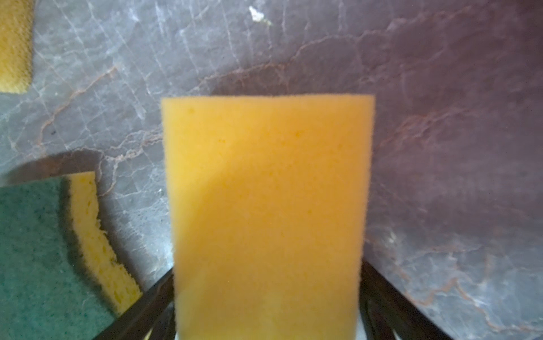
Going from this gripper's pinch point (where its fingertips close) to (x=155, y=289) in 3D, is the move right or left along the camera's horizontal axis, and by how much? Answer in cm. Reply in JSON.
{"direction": "left", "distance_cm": 4.5}

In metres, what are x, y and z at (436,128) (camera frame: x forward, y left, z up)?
(0.084, -0.074, 0.016)

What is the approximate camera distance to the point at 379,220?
92mm

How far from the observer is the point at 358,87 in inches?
3.36

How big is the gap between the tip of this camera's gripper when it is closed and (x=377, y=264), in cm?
5.5

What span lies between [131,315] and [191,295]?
1.9 centimetres

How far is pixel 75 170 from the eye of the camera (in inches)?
4.21

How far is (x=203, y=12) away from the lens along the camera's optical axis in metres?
0.088

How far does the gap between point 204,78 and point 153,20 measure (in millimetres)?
35

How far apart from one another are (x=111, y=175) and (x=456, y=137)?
6.75 inches

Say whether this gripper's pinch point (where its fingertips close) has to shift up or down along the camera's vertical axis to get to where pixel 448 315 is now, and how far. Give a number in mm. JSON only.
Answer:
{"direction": "down", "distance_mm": 19}

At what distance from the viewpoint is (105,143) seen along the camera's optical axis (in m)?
0.103

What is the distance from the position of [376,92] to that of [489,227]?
0.257 ft

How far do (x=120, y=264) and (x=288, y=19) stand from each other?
15.0 centimetres

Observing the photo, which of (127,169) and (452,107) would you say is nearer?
(452,107)

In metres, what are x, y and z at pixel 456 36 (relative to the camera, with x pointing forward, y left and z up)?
(0.079, -0.078, 0.050)

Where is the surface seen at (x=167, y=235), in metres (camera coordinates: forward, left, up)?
(0.106, 0.056, -0.035)

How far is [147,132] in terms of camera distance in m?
0.099

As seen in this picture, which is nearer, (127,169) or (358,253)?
(358,253)

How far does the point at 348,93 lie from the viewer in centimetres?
8.6

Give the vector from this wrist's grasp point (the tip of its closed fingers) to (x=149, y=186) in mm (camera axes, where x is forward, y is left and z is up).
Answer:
(8, 65, 41)

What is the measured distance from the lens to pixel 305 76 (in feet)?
0.286

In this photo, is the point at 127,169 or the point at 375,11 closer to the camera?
the point at 375,11

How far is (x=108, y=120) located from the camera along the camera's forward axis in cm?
10.1

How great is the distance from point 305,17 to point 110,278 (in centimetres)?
15.4
